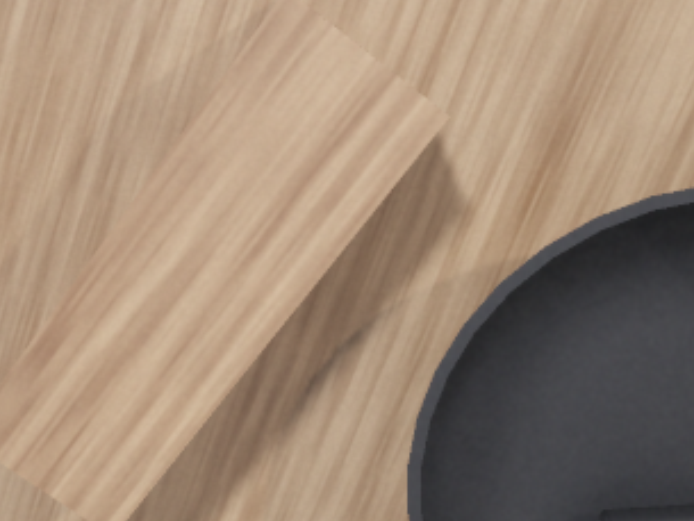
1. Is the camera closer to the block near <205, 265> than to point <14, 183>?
Yes.
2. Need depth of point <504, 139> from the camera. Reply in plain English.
As far as I can tell, point <504, 139> is 0.229 m from the camera.
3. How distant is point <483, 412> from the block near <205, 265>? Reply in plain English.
Point <483, 412> lies at a distance from the block near <205, 265> of about 0.082 m.
